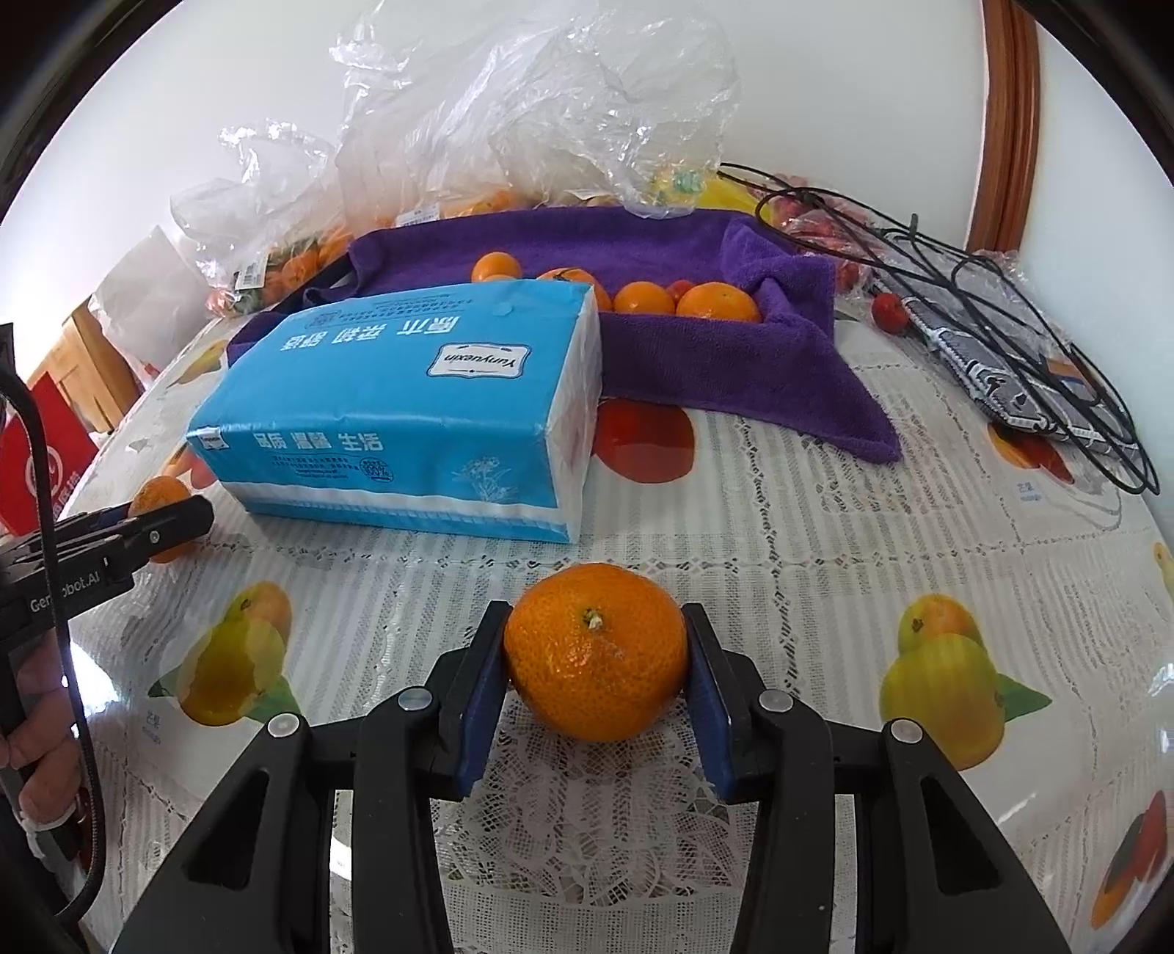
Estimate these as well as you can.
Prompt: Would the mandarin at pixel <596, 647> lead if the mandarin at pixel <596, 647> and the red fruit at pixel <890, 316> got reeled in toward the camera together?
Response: Yes.

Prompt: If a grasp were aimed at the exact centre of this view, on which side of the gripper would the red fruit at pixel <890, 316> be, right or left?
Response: Right.

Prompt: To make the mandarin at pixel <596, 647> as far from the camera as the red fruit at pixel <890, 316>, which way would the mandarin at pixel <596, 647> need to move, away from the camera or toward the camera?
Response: Away from the camera.

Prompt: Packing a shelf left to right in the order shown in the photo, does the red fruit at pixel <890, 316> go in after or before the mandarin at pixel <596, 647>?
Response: After.

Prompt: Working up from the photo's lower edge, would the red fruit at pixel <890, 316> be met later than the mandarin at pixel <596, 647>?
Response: Yes.

